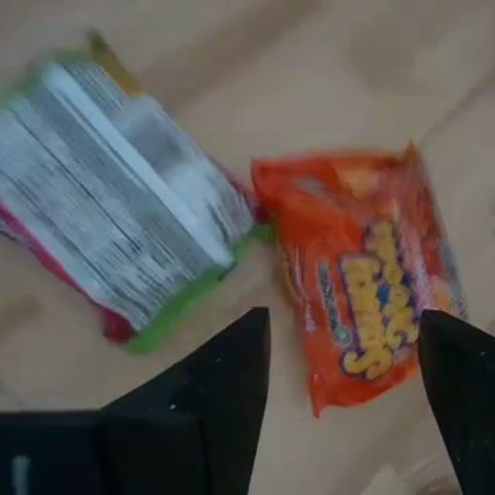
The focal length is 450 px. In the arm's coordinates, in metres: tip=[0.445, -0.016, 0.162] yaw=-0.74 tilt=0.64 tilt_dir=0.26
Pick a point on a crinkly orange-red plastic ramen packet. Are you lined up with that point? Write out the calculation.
Crinkly orange-red plastic ramen packet: pixel (347, 201)
Where the gripper would land if lowered vertically: (221, 331)
Gap right in the image ≈ 0.061 m
Gap up in the image ≈ 0.073 m
Image right, in the arm's axes = (cos(yaw), sin(yaw)) = (cos(-0.74), sin(-0.74)) = (0.738, -0.674)
Image up, in the arm's axes = (-sin(yaw), cos(yaw)) = (0.674, 0.738)
Move = gap right × image right + gap up × image up = 0.061 × (0.738, -0.674) + 0.073 × (0.674, 0.738) = (0.094, 0.013) m
Target = tip + move = (0.445, -0.016) + (0.094, 0.013) = (0.539, -0.003) m
Length of the move = √(0.094² + 0.013²) = 0.095 m
Lined up (within 0.02 m)? 0.095 ≥ 0.02, so no
